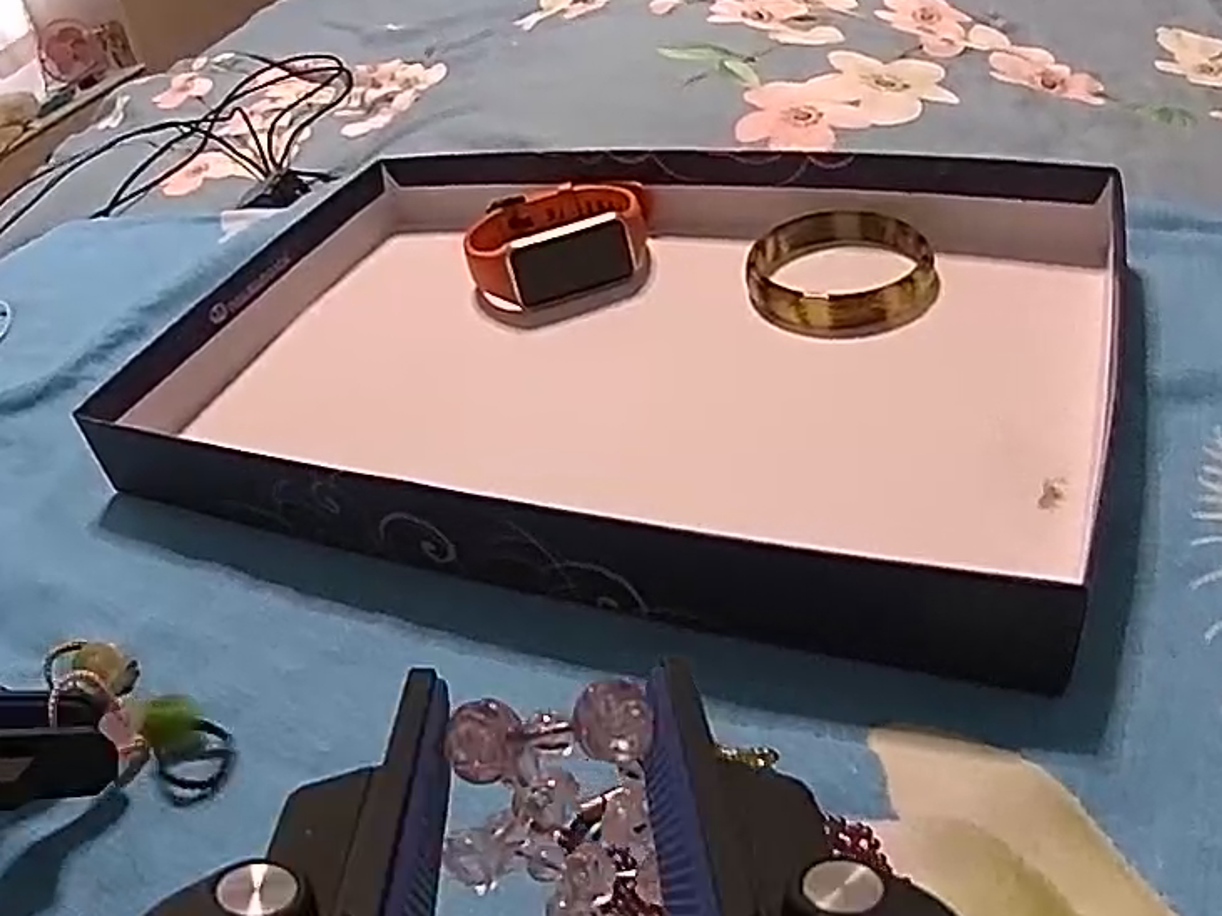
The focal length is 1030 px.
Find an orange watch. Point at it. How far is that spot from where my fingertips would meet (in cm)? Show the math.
Where the fingertips would meet: at (549, 731), depth: about 12.9 cm
Orange watch: at (557, 244), depth: about 34.1 cm
Ahead = object depth - fingertip depth = 34.1 - 12.9 = 21.2 cm
Right of the fingertips: about 0.4 cm
Down from the fingertips: about -10.5 cm
Total distance = sqrt(ahead^2 + right^2 + down^2) = sqrt(21.2^2 + 0.4^2 + (-10.5)^2) = 23.7 cm
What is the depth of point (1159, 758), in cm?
16.5
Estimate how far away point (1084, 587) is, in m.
0.166
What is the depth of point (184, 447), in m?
0.284
